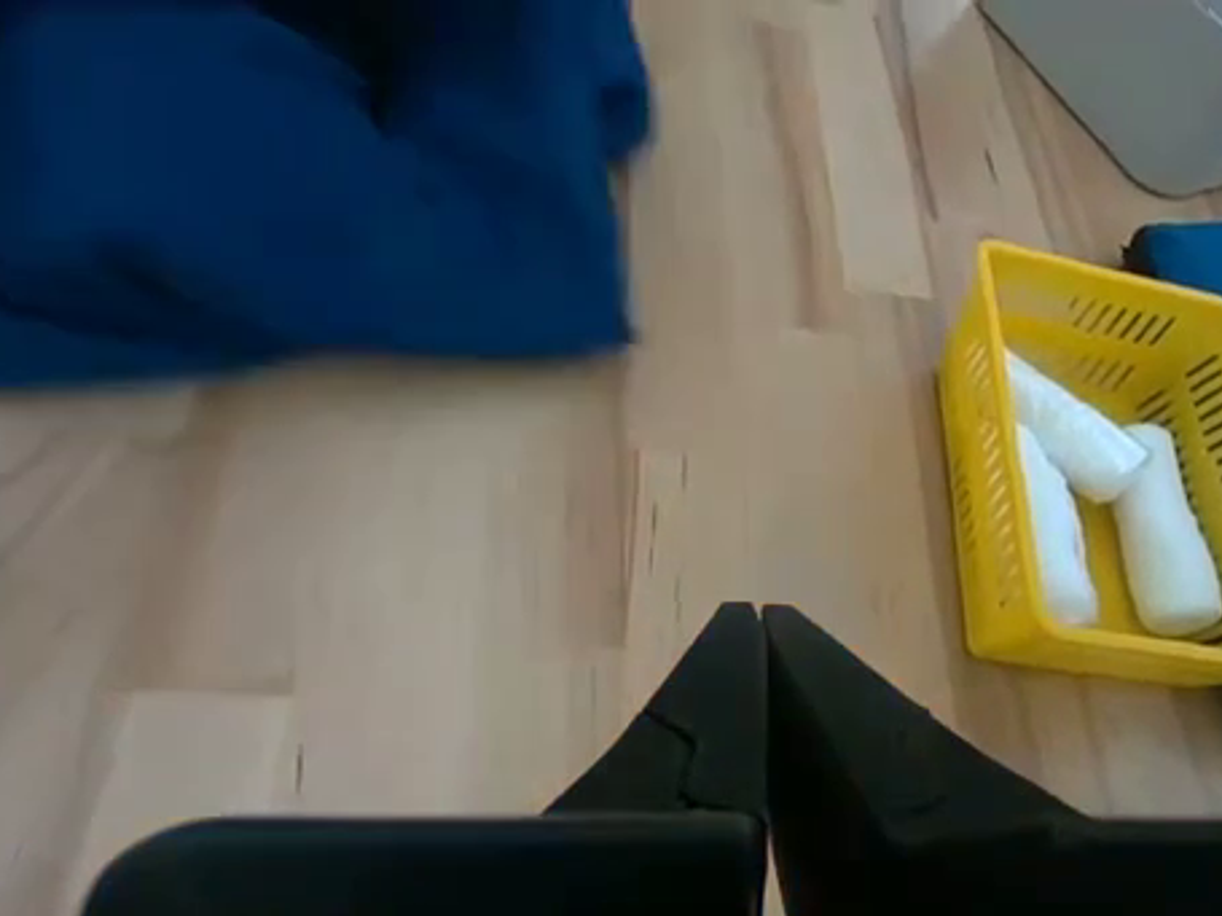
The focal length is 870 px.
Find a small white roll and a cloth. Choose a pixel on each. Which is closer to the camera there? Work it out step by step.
Small white roll: at (1166, 554), depth ≈ 29.5 cm
Cloth: at (159, 192), depth ≈ 24.3 cm
Depths: 24.3 < 29.5
Closer to the camera: cloth
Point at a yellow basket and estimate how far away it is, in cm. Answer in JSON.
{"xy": [1137, 339], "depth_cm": 34.1}
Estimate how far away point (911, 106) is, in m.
0.439
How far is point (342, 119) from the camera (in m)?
0.268
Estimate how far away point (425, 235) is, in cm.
27.7
